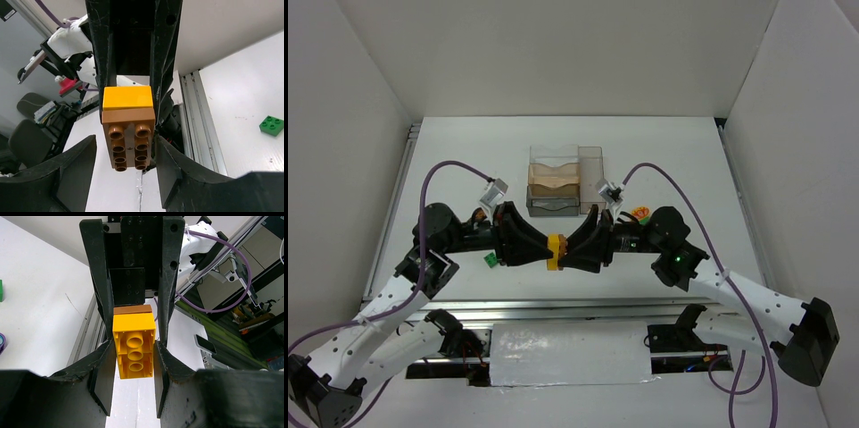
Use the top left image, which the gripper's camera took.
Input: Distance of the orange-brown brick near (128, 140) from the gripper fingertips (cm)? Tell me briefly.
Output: Distance is 2.4 centimetres.
